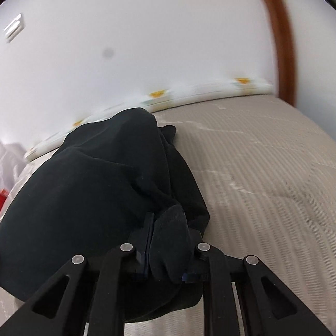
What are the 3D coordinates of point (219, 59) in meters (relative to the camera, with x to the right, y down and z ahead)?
(0.145, -0.307, 0.356)

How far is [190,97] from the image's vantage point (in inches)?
14.78

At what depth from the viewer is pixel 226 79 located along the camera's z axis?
38.4cm

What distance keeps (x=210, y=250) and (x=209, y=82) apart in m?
0.413

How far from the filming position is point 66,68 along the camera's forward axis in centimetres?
32.5

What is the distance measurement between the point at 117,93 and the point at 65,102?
0.171m

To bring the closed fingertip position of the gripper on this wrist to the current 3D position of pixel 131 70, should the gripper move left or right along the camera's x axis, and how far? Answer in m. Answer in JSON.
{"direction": "left", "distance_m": 0.094}

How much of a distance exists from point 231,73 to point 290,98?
0.776 feet

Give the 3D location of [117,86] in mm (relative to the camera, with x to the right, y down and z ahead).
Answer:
(-138, -227, 386)

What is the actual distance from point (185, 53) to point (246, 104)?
20.8 cm

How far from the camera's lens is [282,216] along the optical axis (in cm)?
12.9

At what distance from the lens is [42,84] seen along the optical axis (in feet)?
1.088

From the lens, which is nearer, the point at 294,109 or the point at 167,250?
the point at 167,250

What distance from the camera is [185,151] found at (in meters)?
0.247

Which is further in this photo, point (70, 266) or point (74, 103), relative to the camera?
point (74, 103)

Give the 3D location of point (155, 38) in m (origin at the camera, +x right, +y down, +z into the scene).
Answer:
(-0.031, -0.338, 0.317)

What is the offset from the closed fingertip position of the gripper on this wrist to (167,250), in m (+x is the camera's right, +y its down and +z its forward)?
(0.001, 0.005, -0.043)

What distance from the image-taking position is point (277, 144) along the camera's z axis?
0.681 ft

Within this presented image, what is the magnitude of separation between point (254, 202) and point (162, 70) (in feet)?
1.269

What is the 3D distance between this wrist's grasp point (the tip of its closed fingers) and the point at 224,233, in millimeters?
59

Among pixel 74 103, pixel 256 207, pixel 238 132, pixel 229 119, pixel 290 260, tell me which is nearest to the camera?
pixel 290 260

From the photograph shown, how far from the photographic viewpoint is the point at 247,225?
0.442 feet

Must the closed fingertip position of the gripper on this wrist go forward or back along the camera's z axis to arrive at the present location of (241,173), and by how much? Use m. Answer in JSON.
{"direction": "forward", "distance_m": 0.060}

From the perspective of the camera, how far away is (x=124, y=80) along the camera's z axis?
380 millimetres

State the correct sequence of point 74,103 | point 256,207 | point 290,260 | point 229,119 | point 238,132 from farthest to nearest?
point 74,103
point 229,119
point 238,132
point 256,207
point 290,260

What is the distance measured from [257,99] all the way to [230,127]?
0.607 ft

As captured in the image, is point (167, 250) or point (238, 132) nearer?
point (167, 250)
